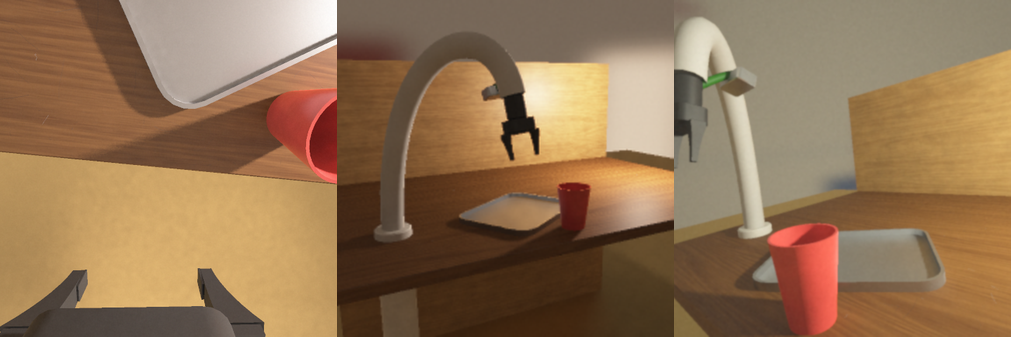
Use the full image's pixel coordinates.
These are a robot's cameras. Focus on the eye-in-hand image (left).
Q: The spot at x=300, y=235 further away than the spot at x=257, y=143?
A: yes
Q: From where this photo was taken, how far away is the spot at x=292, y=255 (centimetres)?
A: 138.5
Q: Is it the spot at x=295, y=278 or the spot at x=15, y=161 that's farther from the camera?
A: spot at x=295, y=278
